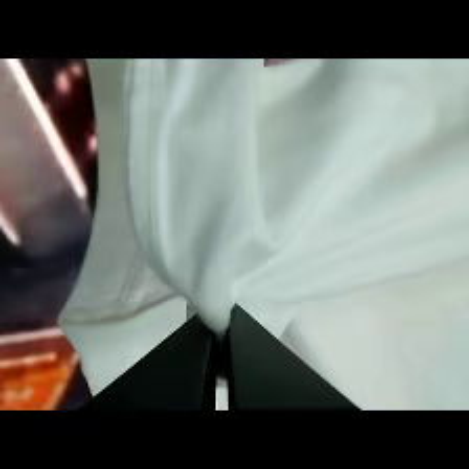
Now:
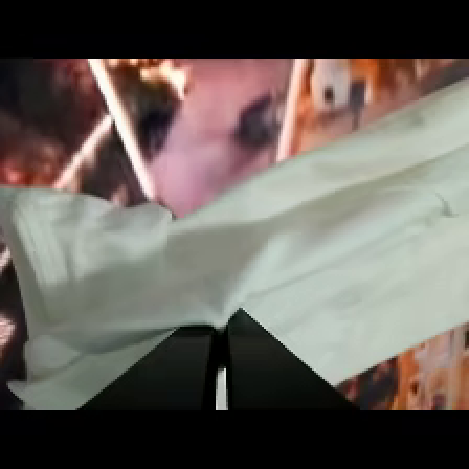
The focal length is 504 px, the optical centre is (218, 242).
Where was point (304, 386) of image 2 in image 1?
on the gripper
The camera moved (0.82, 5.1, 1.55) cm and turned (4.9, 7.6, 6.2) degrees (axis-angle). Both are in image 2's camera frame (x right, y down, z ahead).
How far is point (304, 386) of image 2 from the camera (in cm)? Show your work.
Match in image 1: it moves with the camera, so can't triangulate
Depth by eye: about 12.3 cm
